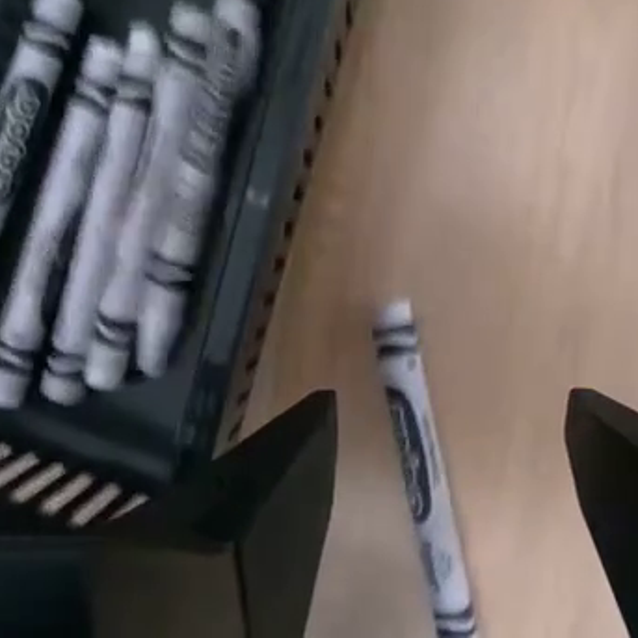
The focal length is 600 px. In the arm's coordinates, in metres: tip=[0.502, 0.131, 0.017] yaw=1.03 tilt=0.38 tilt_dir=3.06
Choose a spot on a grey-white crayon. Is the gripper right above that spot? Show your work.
Grey-white crayon: pixel (36, 67)
Going straight down, the gripper lands at: (465, 395)
Error right in the picture ~ -0.089 m
Error up in the picture ~ 0.069 m
Picture right, in the arm's axes = (cos(yaw), sin(yaw)) = (cos(1.03), sin(1.03)) = (0.515, 0.857)
Picture up, in the arm's axes = (-sin(yaw), cos(yaw)) = (-0.857, 0.515)
Move = error right * picture right + error up * picture up = -0.089 * (0.515, 0.857) + 0.069 * (-0.857, 0.515) = (-0.105, -0.041) m
Goal = tip + move = (0.502, 0.131) + (-0.105, -0.041) = (0.397, 0.090) m
Distance to move = sqrt((-0.105)**2 + (-0.041)**2) = 0.113 m
Lined up (within 0.02 m)? 0.113 >= 0.02, so no
